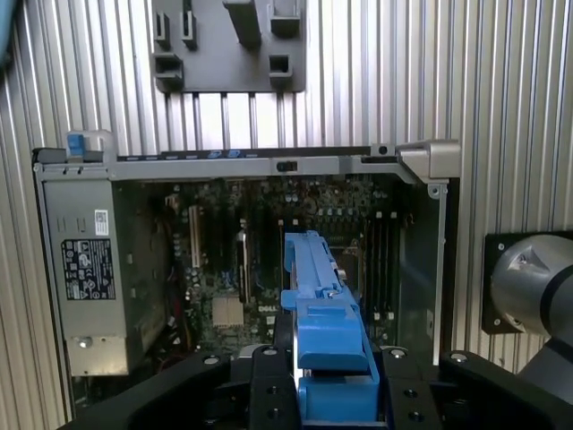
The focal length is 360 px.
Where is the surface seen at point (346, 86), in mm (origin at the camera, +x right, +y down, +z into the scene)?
(85, -188, 498)

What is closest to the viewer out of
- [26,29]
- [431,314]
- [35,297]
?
[431,314]

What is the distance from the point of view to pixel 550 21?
0.49 meters

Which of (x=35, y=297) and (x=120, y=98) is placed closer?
(x=120, y=98)

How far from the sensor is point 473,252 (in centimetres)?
54.2

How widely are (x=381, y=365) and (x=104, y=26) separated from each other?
21.85 inches

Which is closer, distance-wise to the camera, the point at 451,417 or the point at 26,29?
the point at 451,417

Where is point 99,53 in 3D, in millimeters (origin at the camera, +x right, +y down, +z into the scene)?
(-256, -229, 481)

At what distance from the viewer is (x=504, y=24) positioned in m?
0.49

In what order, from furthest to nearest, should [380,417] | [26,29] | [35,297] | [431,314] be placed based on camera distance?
1. [35,297]
2. [26,29]
3. [431,314]
4. [380,417]

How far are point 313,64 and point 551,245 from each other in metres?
0.42

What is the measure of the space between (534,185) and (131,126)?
0.60 meters

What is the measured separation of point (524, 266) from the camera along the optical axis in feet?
1.64

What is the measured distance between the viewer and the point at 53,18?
1.561 ft

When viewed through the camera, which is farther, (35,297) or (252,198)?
(35,297)

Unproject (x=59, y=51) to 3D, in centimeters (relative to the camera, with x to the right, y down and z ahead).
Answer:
(-31.0, -23.1, 48.0)

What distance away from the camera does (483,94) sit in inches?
19.82

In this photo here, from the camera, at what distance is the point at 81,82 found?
0.49m

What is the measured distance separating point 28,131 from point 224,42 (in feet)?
0.99

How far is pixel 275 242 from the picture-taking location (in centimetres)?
50.7

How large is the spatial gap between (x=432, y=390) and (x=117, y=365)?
1.192ft

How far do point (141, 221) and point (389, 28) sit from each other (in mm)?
423

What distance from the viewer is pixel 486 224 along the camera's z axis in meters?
0.54
